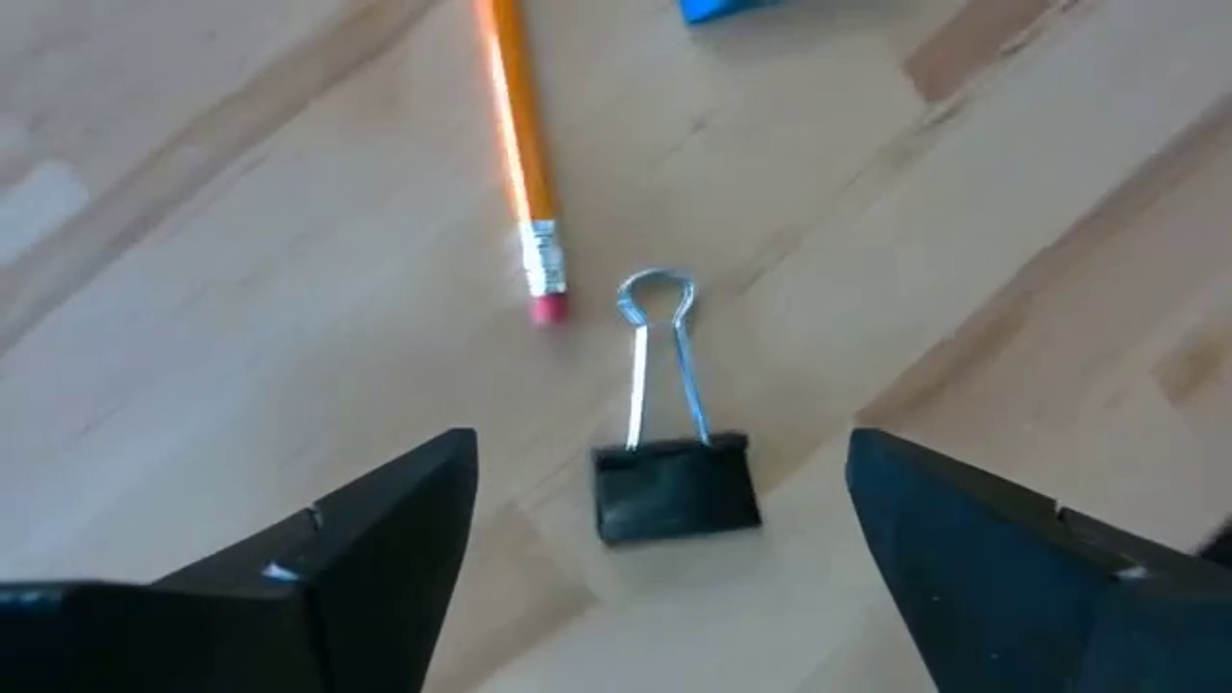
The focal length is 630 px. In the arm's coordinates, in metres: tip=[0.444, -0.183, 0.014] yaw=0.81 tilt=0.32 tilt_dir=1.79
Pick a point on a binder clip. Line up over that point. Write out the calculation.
Binder clip: pixel (674, 491)
Going straight down, the gripper lands at: (641, 425)
Error right in the image ≈ 0.005 m
Error up in the image ≈ -0.013 m
Image right, in the arm's axes = (cos(yaw), sin(yaw)) = (cos(0.81), sin(0.81)) = (0.689, 0.724)
Image up, in the arm's axes = (-sin(yaw), cos(yaw)) = (-0.724, 0.689)
Move = error right × image right + error up × image up = 0.005 × (0.689, 0.724) + (-0.013) × (-0.724, 0.689) = (0.013, -0.005) m
Goal = tip + move = (0.444, -0.183) + (0.013, -0.005) = (0.457, -0.188) m
Length of the move = √(0.013² + (-0.005)²) = 0.014 m
Lined up before the move (within 0.02 m)? 0.014 < 0.02, so yes
